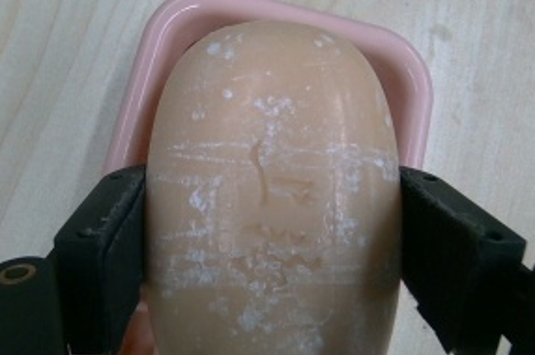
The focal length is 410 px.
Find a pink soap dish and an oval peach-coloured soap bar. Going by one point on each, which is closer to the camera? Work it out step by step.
Pink soap dish: at (202, 10), depth ~ 11.8 cm
Oval peach-coloured soap bar: at (274, 176), depth ~ 7.6 cm
Comparison: 7.6 < 11.8
Answer: oval peach-coloured soap bar
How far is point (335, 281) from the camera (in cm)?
7.4
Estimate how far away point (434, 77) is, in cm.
15.1
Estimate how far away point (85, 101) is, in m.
0.144
